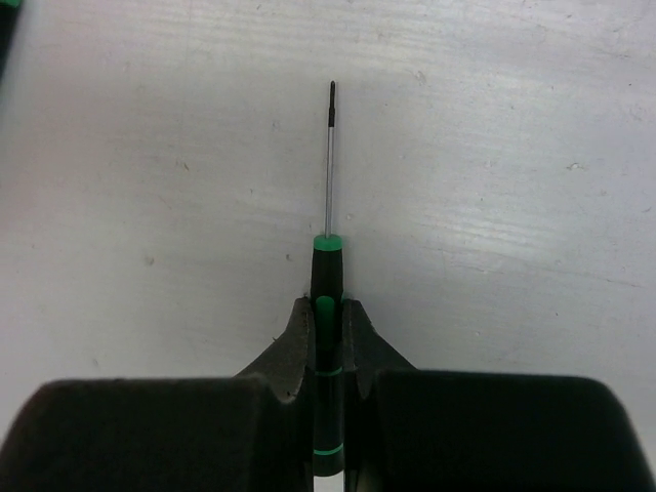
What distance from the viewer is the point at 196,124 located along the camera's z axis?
0.433ft

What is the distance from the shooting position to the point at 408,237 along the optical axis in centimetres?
14.0

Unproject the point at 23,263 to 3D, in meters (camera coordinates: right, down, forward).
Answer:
(-0.120, 0.006, 0.154)

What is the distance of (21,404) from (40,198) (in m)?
0.10

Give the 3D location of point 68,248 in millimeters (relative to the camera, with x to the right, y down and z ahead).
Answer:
(-100, 0, 150)

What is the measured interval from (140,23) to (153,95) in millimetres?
21

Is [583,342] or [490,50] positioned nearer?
[490,50]

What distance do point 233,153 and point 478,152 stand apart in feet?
0.26

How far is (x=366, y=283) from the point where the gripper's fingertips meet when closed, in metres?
0.02

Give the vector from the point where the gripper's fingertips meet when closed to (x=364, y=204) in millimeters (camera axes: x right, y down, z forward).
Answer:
(13, -38, -11)

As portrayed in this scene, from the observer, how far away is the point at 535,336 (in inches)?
5.89

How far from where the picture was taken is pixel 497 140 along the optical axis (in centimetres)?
12.7

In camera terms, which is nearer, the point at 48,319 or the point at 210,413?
the point at 210,413

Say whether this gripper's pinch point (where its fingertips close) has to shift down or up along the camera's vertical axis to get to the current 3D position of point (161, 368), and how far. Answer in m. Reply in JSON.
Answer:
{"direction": "down", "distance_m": 0.026}

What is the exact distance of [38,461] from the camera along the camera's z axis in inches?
1.20

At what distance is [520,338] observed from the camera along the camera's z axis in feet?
0.49

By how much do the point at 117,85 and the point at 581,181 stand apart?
0.15m

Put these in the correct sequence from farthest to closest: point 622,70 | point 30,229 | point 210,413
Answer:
point 30,229 > point 622,70 > point 210,413

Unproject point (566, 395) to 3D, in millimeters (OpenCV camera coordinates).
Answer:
(20, 12, 33)

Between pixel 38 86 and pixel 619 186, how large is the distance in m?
0.19

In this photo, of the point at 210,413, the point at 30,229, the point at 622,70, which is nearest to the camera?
the point at 210,413

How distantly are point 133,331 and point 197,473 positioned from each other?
5.89 inches

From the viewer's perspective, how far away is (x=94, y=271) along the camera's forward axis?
15.3 cm

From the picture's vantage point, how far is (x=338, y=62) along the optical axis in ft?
0.40

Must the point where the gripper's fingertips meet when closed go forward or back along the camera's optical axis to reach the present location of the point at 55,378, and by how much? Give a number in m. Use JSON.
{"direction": "forward", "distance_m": 0.023}

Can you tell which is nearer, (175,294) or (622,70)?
(622,70)

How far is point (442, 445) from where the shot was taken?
0.102ft
